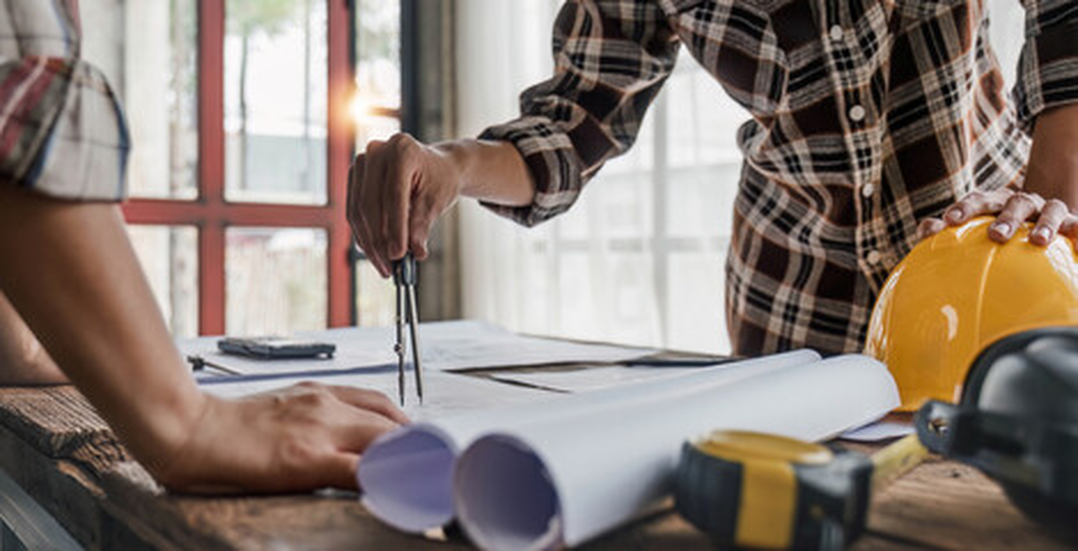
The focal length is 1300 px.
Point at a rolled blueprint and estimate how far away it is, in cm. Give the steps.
Position in the image: (436, 444)
Edge pixels: (363, 490), (813, 352)
Apparent size = √((813 - 363)² + (490 - 352)²) = 471 px
Actual size ≈ 40.0 cm
Depth = focal length × actual size / apparent size = 1300 × 40.0 / 471 = 110.4 cm
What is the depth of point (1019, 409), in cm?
105.7
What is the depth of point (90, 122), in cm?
114.1
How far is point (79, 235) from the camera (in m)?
1.133
